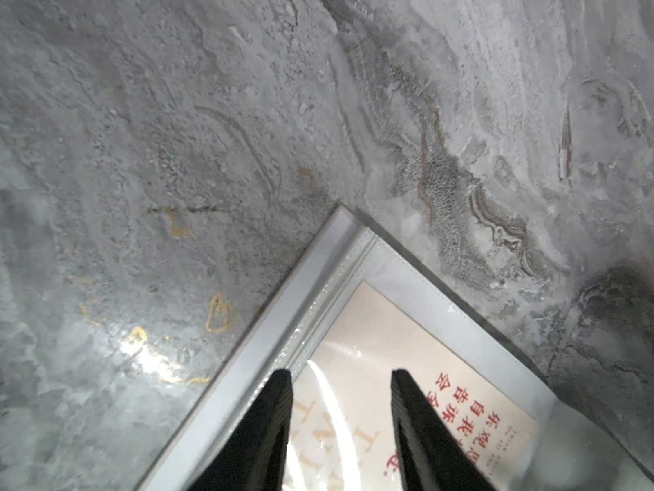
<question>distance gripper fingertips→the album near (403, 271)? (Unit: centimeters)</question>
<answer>6.6 cm</answer>
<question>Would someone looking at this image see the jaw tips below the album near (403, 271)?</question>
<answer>yes</answer>
